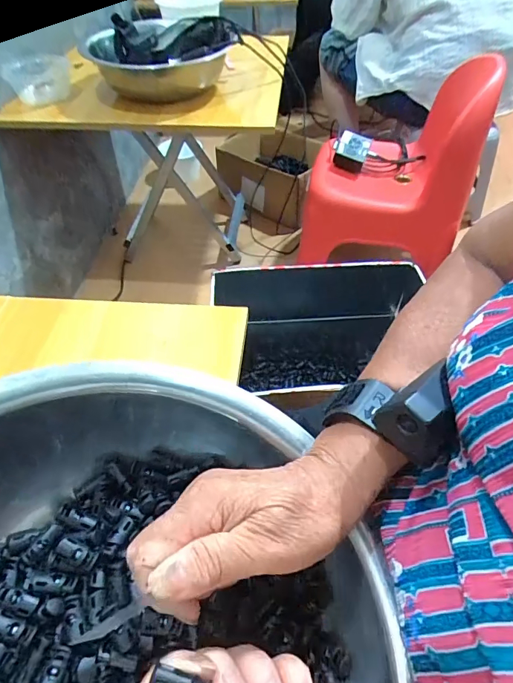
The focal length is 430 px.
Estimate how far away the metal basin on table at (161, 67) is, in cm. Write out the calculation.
Opposite edges: (79, 50), (225, 55)
Physical span: about 29.7 cm
Apparent span = sqrt((225 - 79)^2 + (55 - 50)^2) = 146 px
Depth = focal length * physical span / apparent span = 430 * 29.7 / 146 = 87.5 cm
